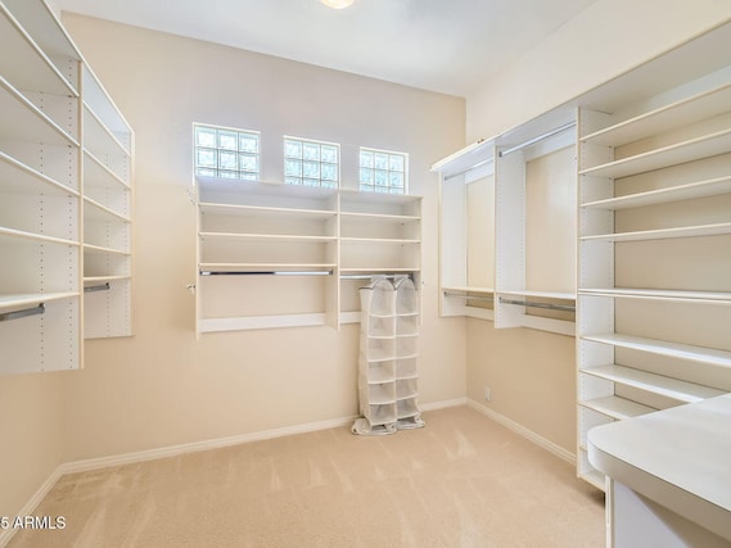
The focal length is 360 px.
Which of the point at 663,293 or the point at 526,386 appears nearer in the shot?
the point at 663,293

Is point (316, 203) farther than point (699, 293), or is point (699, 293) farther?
point (316, 203)

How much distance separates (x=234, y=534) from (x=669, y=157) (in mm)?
3032

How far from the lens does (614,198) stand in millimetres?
2015

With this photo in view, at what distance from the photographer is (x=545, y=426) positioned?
2758 mm

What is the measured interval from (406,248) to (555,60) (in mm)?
1924

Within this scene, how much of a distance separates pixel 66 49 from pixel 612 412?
10.6ft

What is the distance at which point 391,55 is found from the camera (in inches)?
119

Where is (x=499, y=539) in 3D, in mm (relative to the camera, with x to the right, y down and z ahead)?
(702, 1390, 1825)

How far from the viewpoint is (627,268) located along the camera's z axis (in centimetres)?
215

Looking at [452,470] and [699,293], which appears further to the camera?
[452,470]

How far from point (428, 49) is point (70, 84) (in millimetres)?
2451

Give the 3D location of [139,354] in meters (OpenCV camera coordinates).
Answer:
(-1.70, 0.61, 2.78)

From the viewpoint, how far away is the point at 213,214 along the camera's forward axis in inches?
115

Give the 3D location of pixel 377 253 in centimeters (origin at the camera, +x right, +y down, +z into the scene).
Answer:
(12, -20, 343)

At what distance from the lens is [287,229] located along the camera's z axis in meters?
3.12

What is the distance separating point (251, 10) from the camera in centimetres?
254

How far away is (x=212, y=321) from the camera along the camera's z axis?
2918 millimetres

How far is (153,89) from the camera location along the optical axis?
2797mm

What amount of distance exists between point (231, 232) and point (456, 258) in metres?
2.15

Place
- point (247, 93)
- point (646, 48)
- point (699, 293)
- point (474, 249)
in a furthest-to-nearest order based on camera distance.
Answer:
point (474, 249) → point (247, 93) → point (646, 48) → point (699, 293)

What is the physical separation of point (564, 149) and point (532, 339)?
1.52 meters

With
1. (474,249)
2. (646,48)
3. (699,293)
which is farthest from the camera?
(474,249)
